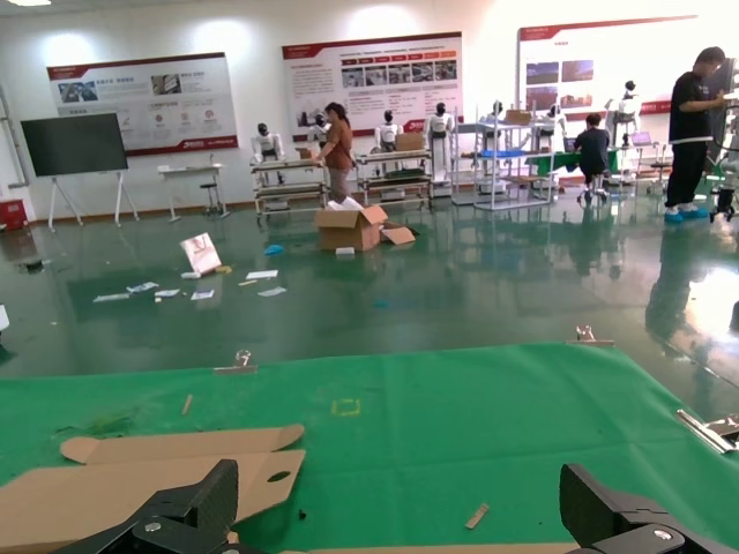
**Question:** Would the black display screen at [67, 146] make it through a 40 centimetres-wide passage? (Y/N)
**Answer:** N.

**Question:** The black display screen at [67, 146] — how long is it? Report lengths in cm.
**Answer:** Probably 131.8 centimetres.

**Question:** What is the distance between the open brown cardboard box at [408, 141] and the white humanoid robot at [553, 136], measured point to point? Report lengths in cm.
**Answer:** Best guess: 208.6 centimetres.

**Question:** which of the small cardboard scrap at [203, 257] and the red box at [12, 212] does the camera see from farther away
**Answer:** The red box, by depth.

